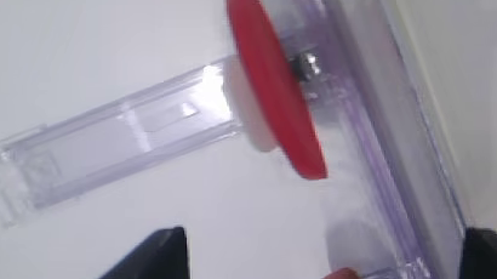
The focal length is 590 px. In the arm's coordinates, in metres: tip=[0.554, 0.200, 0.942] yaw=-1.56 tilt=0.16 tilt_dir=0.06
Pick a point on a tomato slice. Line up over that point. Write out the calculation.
Tomato slice: at (276, 92)
Spot straight below the gripper: (322, 137)
Error right in the image ≈ -0.015 m
Error up in the image ≈ 0.019 m
Image right, in the arm's axes = (cos(yaw), sin(yaw)) = (cos(-1.56), sin(-1.56)) = (0.011, -1.000)
Image up, in the arm's axes = (-sin(yaw), cos(yaw)) = (1.000, 0.011)
Move = error right × image right + error up × image up = -0.015 × (0.011, -1.000) + 0.019 × (1.000, 0.011) = (0.019, 0.015) m
Target = tip + move = (0.554, 0.200) + (0.019, 0.015) = (0.573, 0.215) m
Length of the move = √(0.019² + 0.015²) = 0.024 m
Lined up to begin with (within 0.02 m)? 0.024 ≥ 0.02, so no
